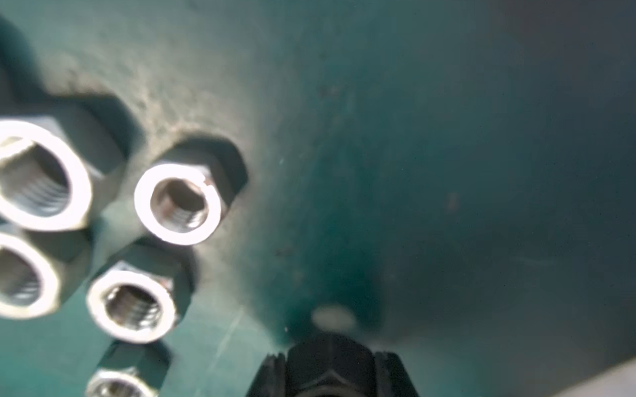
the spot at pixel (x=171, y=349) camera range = 10 cm
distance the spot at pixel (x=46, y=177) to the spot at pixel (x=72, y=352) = 5 cm
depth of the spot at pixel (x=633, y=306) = 10 cm
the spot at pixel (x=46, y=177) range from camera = 8 cm
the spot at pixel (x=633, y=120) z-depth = 8 cm
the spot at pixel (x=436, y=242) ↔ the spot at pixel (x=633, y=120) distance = 5 cm
